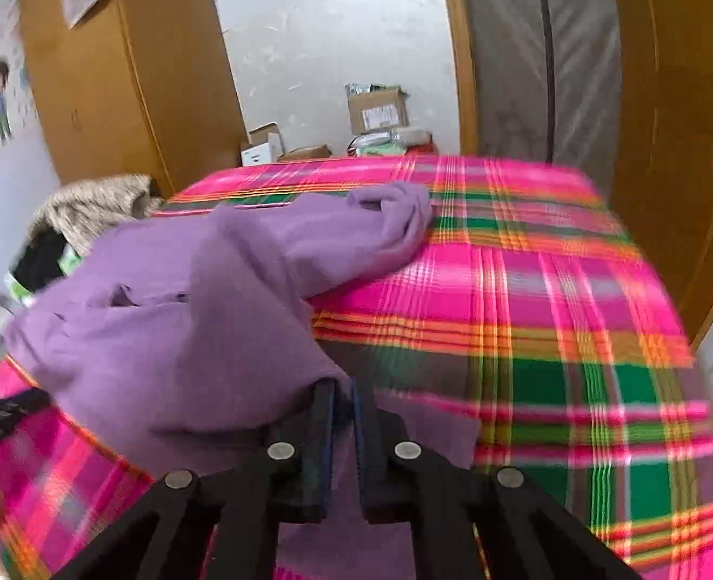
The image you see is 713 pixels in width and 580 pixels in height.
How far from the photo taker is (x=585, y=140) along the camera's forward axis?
3.961 feet

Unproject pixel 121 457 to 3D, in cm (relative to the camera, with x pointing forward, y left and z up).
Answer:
(16.8, 16.5, -11.7)

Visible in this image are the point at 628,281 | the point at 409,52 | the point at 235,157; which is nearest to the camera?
the point at 628,281

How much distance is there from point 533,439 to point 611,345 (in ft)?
0.338

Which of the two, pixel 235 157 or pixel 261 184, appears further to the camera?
pixel 235 157

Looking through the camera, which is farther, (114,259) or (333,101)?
(333,101)

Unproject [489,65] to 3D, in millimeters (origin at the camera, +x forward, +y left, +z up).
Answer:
(1141, -600, 998)

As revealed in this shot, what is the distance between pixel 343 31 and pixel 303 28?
0.554 feet

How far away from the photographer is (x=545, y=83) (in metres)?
1.113

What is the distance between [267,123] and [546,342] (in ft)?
4.875

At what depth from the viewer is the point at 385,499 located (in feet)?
0.212

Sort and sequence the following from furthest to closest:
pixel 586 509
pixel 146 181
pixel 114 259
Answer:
pixel 146 181 → pixel 114 259 → pixel 586 509

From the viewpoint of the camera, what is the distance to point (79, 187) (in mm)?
725

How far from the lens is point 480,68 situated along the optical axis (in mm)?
1161

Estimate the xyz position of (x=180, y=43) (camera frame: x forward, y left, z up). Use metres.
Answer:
(0.863, 0.648, 0.941)

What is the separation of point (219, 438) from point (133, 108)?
3.748 feet

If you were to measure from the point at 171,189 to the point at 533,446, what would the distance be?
1217 millimetres

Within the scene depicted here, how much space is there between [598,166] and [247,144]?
1726mm

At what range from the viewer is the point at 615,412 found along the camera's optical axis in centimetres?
15.0

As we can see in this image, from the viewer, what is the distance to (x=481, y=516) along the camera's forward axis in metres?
0.061

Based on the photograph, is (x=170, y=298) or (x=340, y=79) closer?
(x=170, y=298)

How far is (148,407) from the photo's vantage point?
0.619ft

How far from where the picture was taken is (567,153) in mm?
1286
